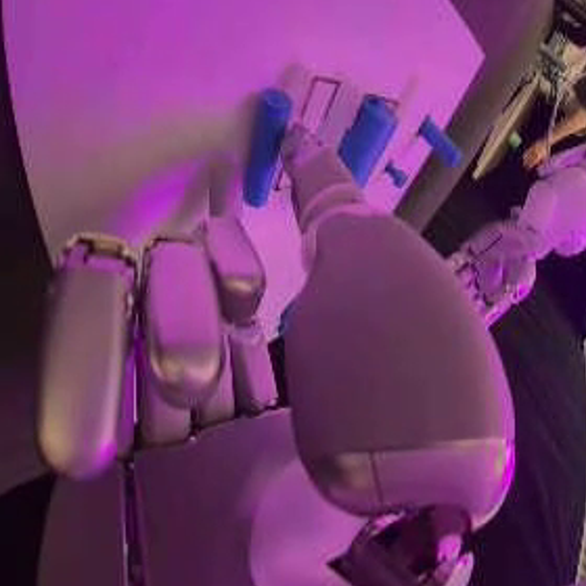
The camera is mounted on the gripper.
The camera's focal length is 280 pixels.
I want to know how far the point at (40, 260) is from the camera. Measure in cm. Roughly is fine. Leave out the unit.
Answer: 9
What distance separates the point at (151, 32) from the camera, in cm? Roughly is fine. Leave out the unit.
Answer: 7
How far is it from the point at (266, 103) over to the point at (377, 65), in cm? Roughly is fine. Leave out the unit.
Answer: 9
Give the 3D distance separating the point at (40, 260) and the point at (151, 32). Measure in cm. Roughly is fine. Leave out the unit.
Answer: 9
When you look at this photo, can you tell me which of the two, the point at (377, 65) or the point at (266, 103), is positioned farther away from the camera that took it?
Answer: point at (377, 65)
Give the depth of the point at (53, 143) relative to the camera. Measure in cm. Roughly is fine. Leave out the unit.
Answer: 7
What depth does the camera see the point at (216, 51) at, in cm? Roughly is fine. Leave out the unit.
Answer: 9
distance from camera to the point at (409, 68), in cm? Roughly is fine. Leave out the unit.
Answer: 17
